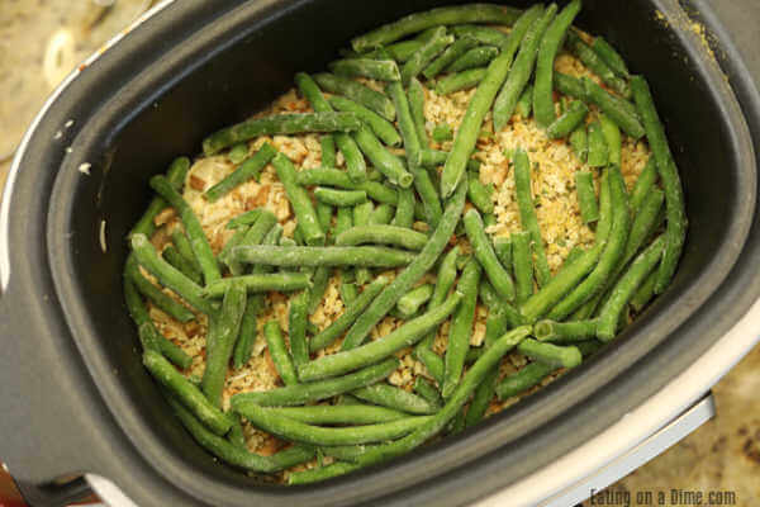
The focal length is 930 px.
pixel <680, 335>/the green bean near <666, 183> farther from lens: green bean near <666, 183>
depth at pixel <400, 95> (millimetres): 433
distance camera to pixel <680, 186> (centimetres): 41
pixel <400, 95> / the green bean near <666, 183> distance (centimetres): 13
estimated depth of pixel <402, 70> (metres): 0.45
